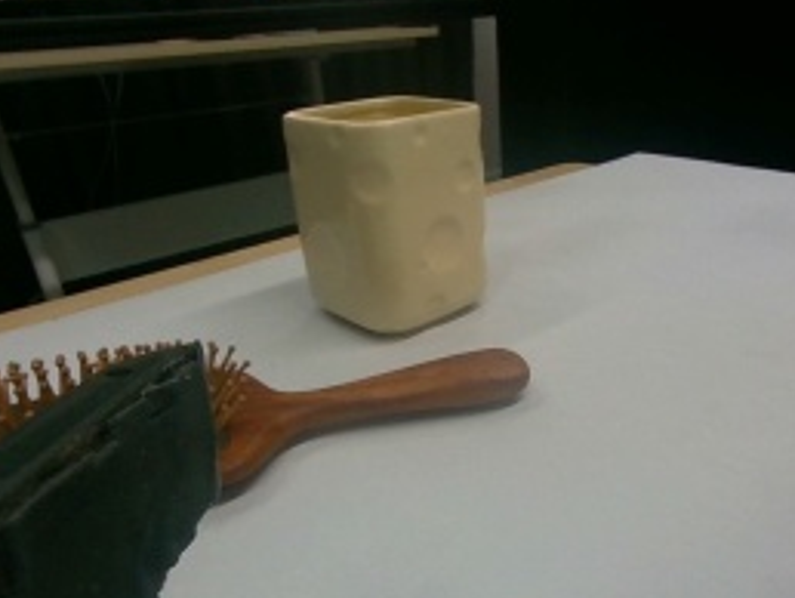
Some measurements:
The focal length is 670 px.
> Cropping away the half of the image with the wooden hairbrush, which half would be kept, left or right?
right
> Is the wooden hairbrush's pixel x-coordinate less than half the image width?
yes
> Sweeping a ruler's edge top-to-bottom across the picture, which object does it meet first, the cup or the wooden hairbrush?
the cup
